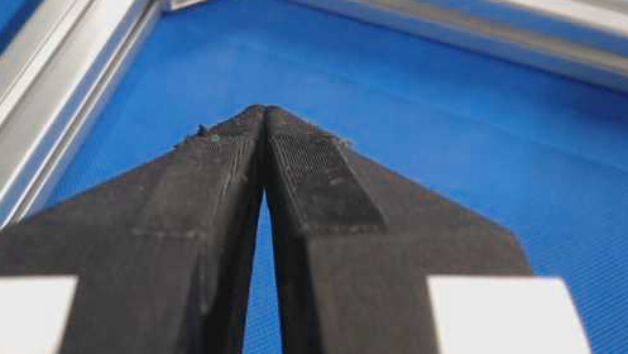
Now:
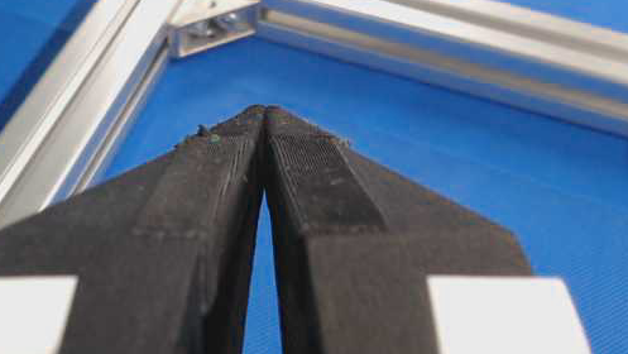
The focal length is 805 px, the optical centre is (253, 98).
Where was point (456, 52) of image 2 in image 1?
[463, 7]
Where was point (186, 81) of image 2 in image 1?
[177, 36]
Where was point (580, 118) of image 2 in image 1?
[592, 77]
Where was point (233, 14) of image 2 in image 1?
out of view
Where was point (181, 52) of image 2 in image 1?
[172, 4]
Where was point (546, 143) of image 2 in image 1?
[555, 103]
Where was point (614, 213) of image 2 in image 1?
[626, 177]
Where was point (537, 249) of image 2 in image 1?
[544, 214]
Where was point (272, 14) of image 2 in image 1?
out of view
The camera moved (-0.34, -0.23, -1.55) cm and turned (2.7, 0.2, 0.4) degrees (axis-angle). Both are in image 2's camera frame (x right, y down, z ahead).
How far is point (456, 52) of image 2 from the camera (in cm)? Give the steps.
In image 1: (463, 7)
Lens distortion: small
Without the rotation = (463, 7) rotated by (-2.7, -0.2, -0.4) degrees = (459, 44)
Parallax in y = 44 - 52 = -8 px, too small to triangulate
Depth ≈ 32.2 cm
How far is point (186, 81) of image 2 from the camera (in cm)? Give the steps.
In image 1: (177, 36)
Lens distortion: small
Without the rotation = (177, 36) rotated by (-2.7, -0.2, -0.4) degrees = (174, 75)
Parallax in x = 174 - 186 = -12 px
Pixels from centre = 174 - 253 = -79 px
Depth = (focal length · move right - pixels from centre · move ahead) / parallax = (805 · (-0.34) - (-79) · (-1.55)) / (-12) = (-273.7 - 122.45) / (-12) = -396.15 / (-12) = 33.0 cm
